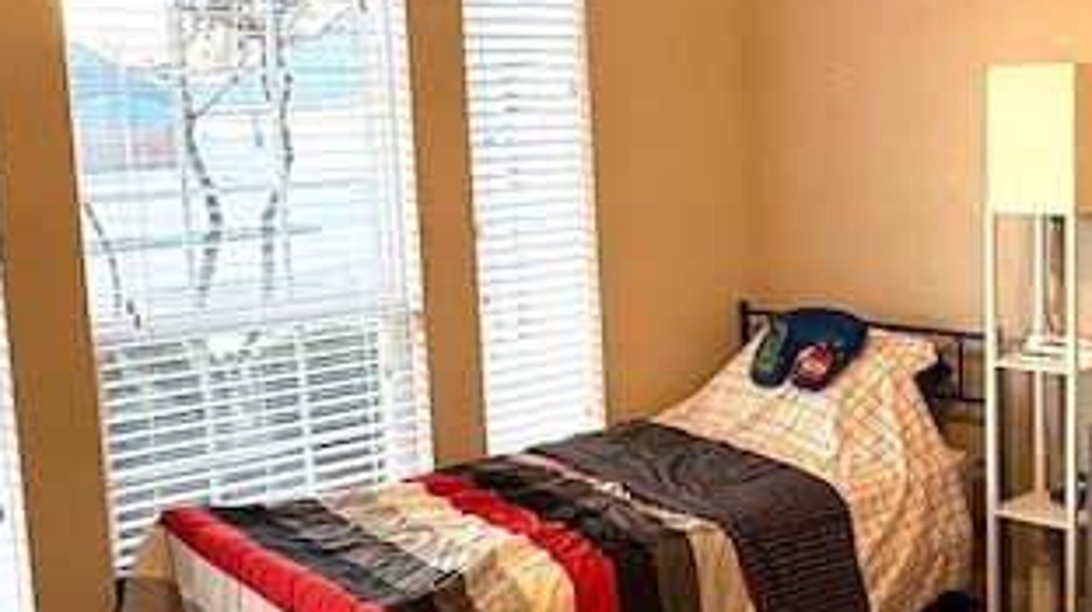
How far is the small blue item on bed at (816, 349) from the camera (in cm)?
408.6
